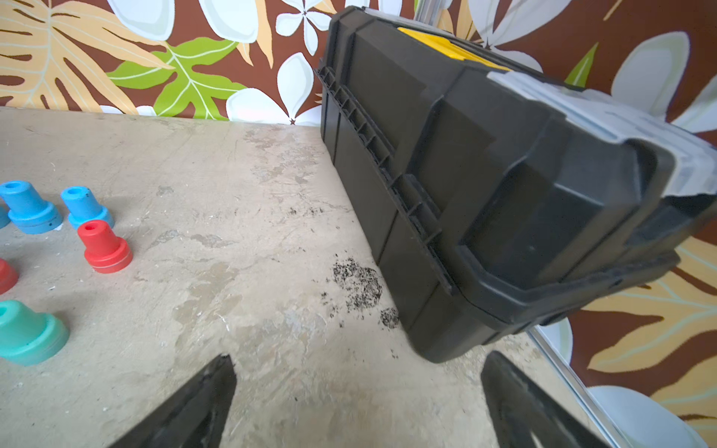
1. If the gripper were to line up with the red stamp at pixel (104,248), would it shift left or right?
Left, that's it.
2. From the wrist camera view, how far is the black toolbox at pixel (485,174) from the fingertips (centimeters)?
Around 10.2 cm, I'd say.
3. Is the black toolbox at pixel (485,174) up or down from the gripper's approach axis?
Move up.
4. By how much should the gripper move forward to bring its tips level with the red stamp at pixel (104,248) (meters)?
0.103 m forward.
